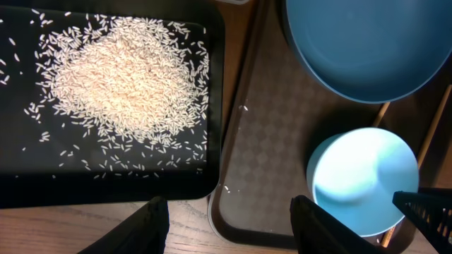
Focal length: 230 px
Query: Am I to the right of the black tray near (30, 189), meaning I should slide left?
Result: yes
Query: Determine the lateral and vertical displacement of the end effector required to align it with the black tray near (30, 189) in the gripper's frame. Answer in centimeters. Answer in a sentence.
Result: To center the black tray near (30, 189) on the tool axis, the gripper moves 19.4 centimeters to the left and 8.2 centimeters down.
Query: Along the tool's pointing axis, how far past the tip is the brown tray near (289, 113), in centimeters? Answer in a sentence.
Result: The approach depth from the fingertips to the brown tray near (289, 113) is about 18.0 centimeters.
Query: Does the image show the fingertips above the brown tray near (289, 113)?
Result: No.
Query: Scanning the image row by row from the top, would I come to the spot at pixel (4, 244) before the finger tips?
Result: No.
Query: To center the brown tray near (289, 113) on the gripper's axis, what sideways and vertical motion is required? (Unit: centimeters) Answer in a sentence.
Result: To center the brown tray near (289, 113) on the tool axis, the gripper moves 7.4 centimeters to the right and 3.2 centimeters down.
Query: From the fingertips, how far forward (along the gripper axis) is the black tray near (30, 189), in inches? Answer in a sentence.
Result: Moving straight along its axis, the tool tip reaches the level of the black tray near (30, 189) after 4.1 inches.
